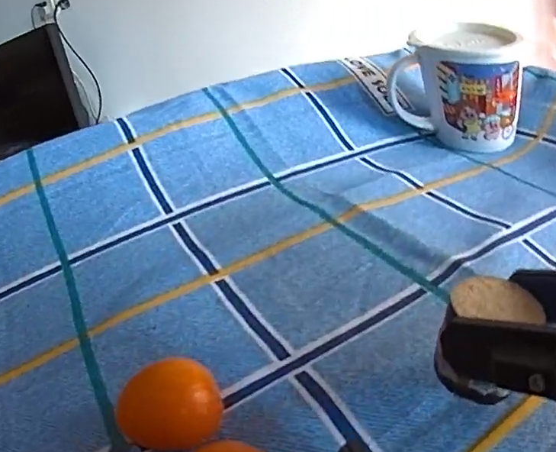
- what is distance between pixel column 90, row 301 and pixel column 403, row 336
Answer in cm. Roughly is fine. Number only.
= 17
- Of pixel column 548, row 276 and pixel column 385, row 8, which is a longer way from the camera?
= pixel column 385, row 8
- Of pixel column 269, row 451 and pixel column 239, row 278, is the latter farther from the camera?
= Yes
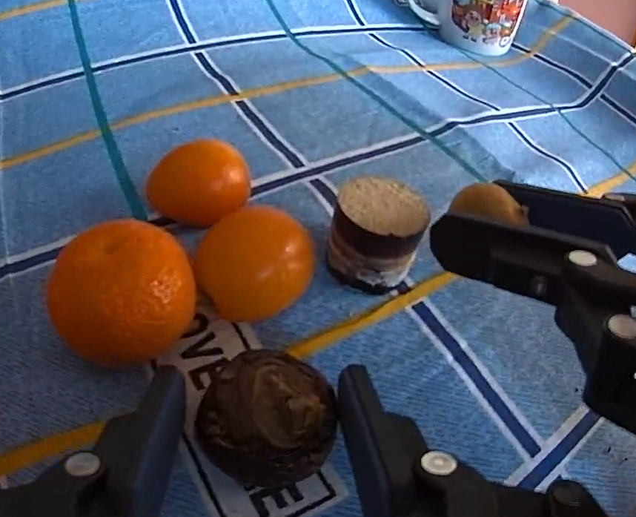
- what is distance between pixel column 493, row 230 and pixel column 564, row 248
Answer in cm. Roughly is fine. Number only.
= 2
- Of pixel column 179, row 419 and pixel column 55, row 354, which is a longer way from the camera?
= pixel column 55, row 354
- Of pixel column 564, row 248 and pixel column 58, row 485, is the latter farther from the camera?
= No
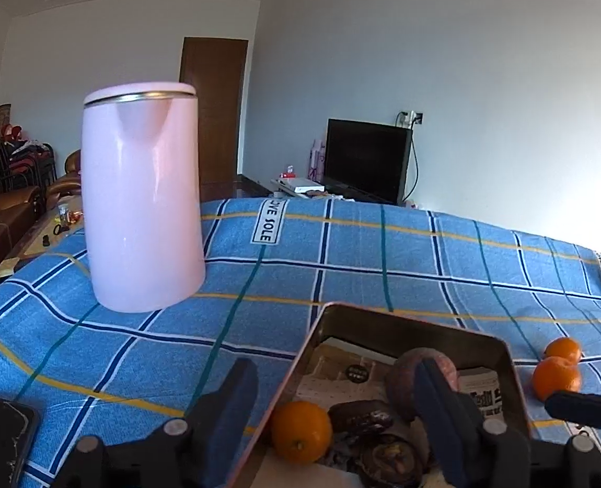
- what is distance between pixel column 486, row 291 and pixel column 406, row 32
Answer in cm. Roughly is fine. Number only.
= 189
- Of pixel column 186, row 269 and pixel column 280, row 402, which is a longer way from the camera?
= pixel column 186, row 269
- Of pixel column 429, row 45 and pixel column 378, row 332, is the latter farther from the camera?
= No
